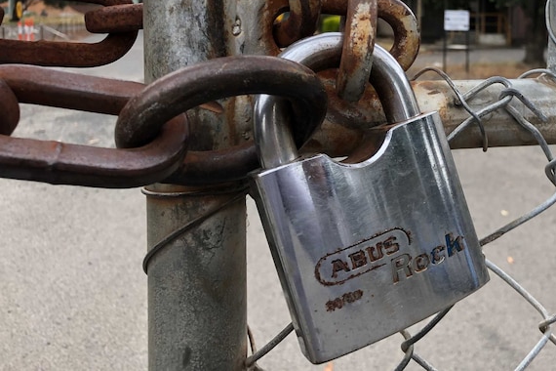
Operator: The rusty metal ring near (221, 87) — how wide is it in reality?
Robot: About 2.9 cm.
Operator: how long is the thing, the silver padlock near (365, 218)
Robot: About 8.1 cm.
Operator: To pick up the silver padlock near (365, 218), how wide is it across?
Robot: About 5.3 cm.
Operator: Planning a pinch grasp on the padlock shackle near (324, 60): how wide is it?
Robot: About 4.2 cm.
Operator: Can you measure the silver padlock near (365, 218) to the rusty metal ring near (221, 87)?
Robot: About 5.1 cm.
Operator: I want to know how far the silver padlock near (365, 218) is from the camera.
Robot: About 26.3 cm.
Operator: In the real world, how long is the rusty metal ring near (221, 87)?
Robot: About 5.2 cm.
